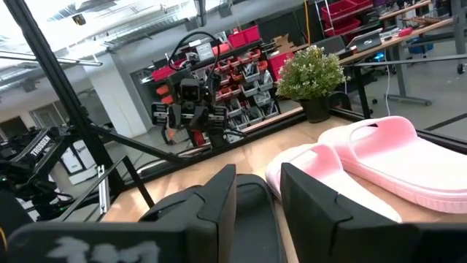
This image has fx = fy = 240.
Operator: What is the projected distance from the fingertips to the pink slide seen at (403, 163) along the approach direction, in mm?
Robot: 160 mm
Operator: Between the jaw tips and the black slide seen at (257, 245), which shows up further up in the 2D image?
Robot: the jaw tips
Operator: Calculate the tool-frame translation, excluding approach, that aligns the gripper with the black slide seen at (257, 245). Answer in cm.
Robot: right: 1.4 cm, then down: 14.7 cm
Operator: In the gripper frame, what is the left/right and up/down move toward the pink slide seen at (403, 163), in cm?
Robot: right: 19.8 cm, then down: 8.0 cm
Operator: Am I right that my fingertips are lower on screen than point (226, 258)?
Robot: no
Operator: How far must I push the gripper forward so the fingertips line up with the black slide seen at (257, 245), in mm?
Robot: 98 mm
